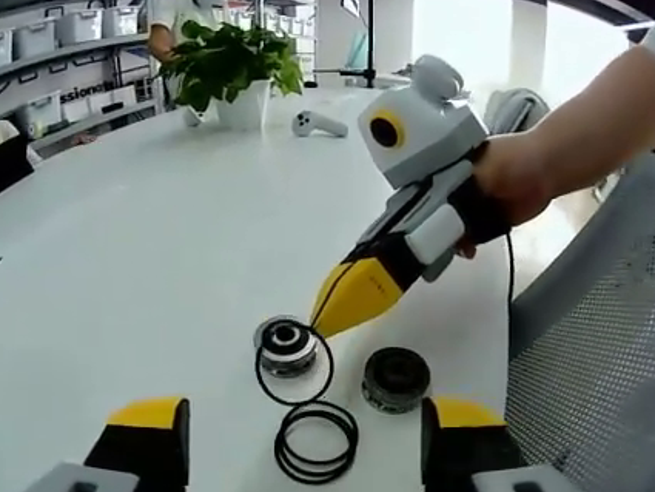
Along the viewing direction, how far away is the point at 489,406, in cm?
From where the picture was taken, the point at 489,406 is about 18.1 cm away.
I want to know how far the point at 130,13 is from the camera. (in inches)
From the lens, the point at 130,13 is about 59.6 in away.
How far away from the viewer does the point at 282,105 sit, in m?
The distance between the lens and the point at 282,105 is 1.110 m.
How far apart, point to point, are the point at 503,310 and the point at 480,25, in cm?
From the point at 503,310 to the point at 480,25 it is 546.8 cm.
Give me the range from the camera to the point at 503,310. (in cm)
Measured from the camera, the point at 503,310 is 25.8 cm away.
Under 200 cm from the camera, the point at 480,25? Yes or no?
No.
